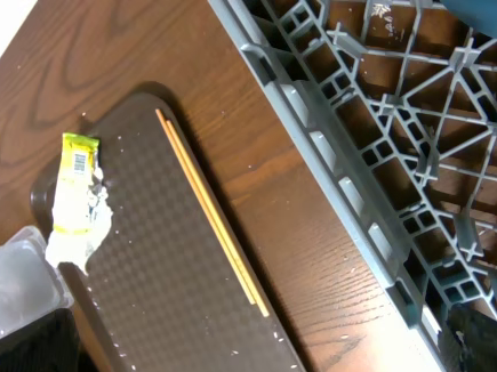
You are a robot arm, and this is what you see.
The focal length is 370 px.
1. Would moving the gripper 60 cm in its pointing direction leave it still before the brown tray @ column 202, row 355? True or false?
false
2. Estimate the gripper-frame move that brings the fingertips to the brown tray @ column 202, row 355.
0.066 m to the left; 0.297 m down; 0.273 m forward
